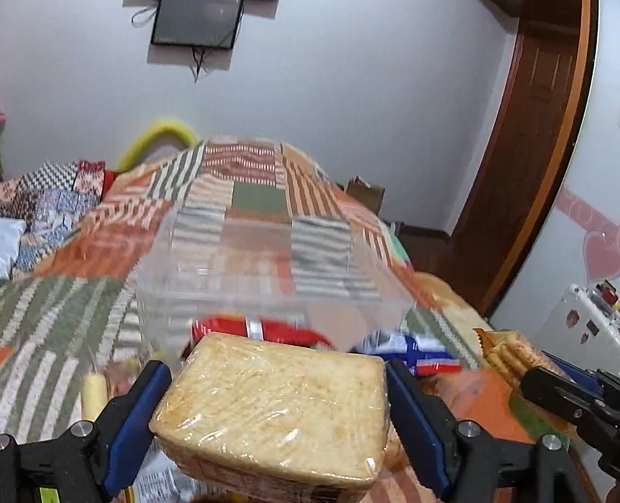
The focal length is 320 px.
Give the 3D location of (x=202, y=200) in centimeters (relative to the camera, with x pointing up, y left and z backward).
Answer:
(9.7, 19.4, -55.2)

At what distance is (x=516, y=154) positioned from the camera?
175.7 centimetres

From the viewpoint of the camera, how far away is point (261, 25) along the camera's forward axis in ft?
4.165

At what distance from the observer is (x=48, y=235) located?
2.218 feet

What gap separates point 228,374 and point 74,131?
1.719 m

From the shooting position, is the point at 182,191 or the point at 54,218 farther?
the point at 54,218

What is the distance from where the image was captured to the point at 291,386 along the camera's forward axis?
0.308 feet

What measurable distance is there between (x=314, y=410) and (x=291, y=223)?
1.621 feet

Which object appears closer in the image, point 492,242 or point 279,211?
point 279,211

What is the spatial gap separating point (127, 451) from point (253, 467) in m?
0.034

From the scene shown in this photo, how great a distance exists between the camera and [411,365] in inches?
8.78

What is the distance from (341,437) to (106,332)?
0.900ft

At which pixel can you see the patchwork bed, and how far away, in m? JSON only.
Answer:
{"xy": [19, 361], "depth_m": 0.172}

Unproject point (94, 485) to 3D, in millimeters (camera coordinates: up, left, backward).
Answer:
(-47, 43, -40)

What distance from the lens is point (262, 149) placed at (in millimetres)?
765

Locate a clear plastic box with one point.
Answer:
(271, 268)

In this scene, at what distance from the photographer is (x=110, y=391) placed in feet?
0.544

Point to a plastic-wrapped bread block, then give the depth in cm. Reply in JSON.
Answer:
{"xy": [271, 412], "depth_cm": 8.3}

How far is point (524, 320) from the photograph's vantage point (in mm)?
1161

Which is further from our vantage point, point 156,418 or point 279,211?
point 279,211
